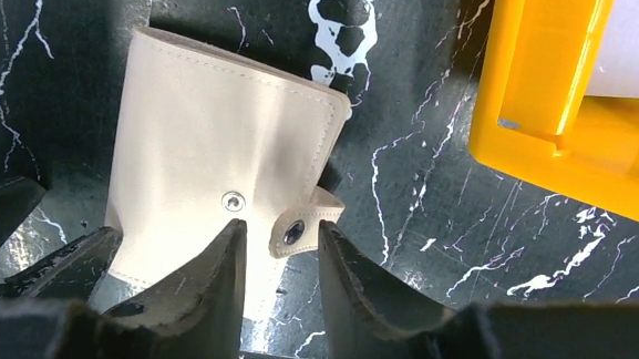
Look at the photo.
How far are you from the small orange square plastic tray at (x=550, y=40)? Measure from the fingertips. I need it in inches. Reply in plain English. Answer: Something like 3.8 inches.
